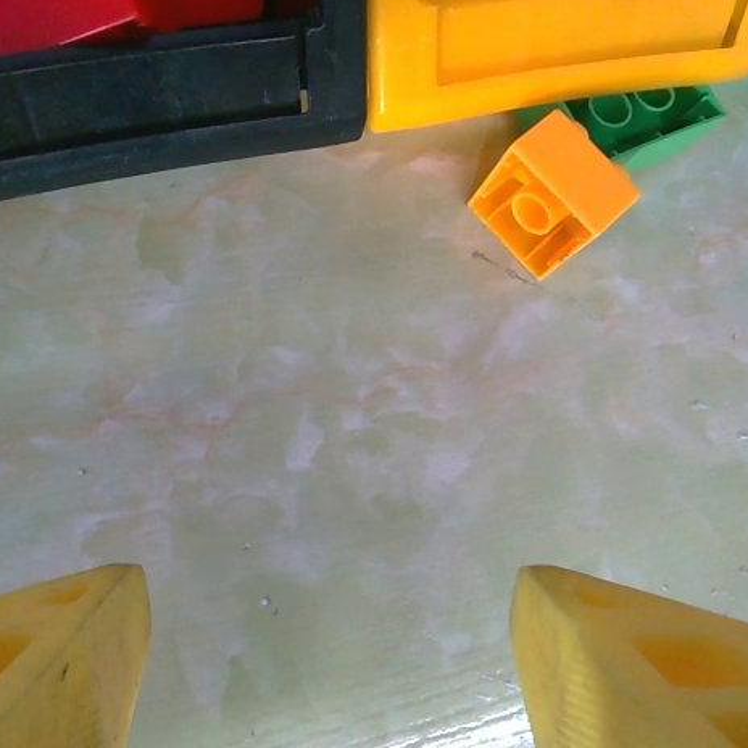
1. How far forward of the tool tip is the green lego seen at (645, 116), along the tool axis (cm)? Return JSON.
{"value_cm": 12.5}
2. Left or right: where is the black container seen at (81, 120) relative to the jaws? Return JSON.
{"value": "left"}
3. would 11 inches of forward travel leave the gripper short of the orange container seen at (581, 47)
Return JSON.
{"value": false}
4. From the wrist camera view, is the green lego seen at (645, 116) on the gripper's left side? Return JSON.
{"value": false}
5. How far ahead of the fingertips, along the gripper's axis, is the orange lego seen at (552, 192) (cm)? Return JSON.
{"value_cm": 9.7}
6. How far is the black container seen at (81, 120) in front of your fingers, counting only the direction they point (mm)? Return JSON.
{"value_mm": 75}
